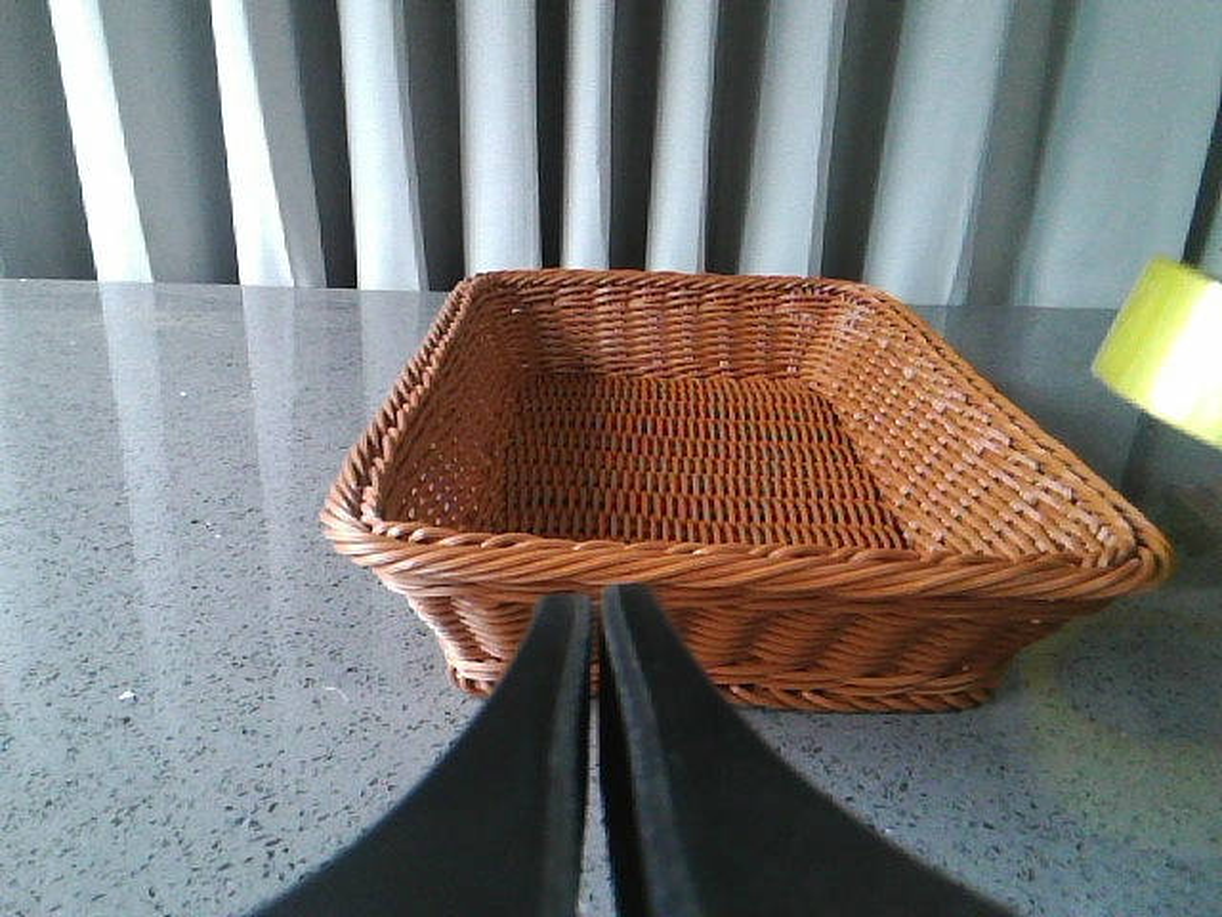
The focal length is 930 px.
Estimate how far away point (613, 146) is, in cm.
73.5
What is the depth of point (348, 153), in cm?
75.0
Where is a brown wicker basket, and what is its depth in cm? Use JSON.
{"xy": [745, 438], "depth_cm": 47.1}
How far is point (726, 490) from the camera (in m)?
0.421
